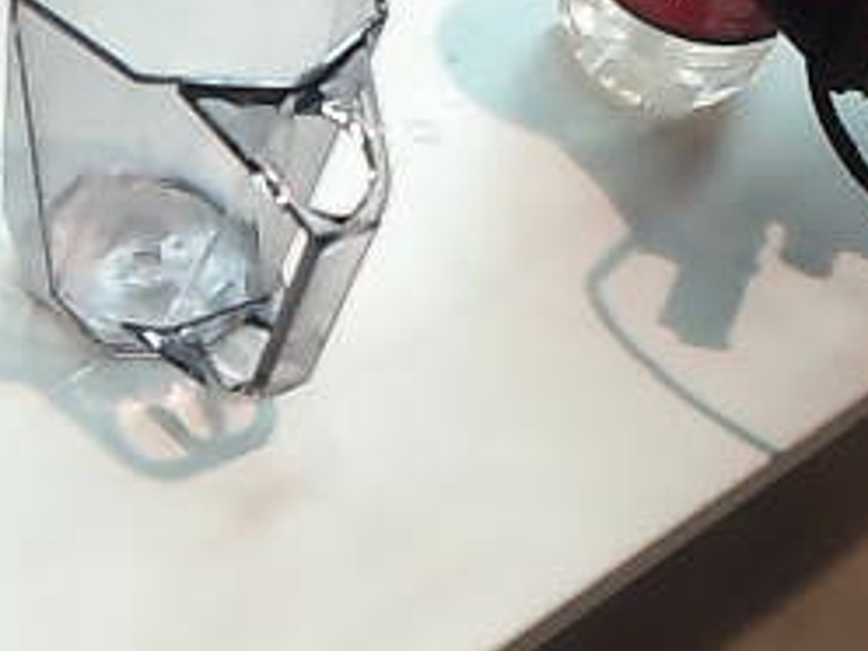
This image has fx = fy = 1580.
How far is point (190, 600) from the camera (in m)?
0.351
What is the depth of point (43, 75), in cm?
31.8
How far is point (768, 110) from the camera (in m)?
0.490
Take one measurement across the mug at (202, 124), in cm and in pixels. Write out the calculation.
Real size: about 8.1 cm
Opposite edges: (5, 124), (383, 124)
Size in the image = 383 - 5 = 378 px
